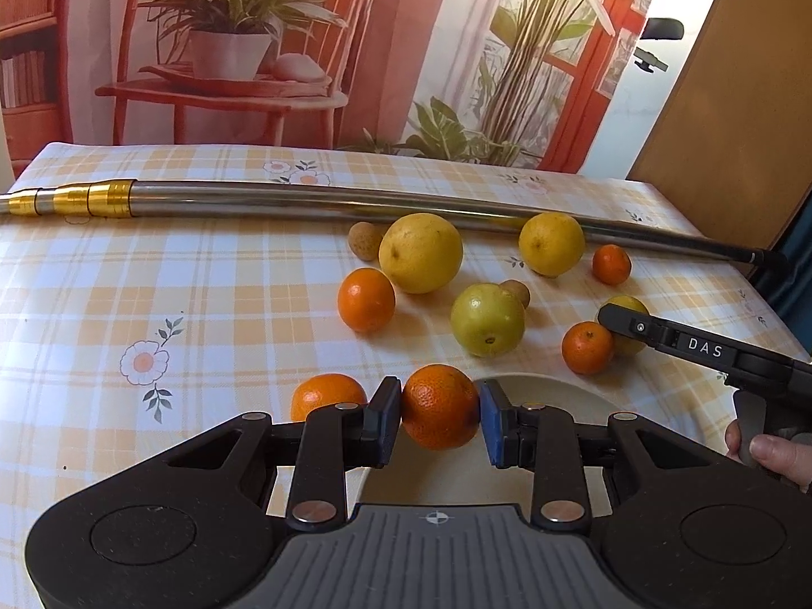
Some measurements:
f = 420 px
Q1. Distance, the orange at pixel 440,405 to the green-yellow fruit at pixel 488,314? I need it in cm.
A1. 12.1

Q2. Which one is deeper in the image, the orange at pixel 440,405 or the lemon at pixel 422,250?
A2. lemon

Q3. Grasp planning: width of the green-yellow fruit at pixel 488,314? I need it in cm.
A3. 4.6

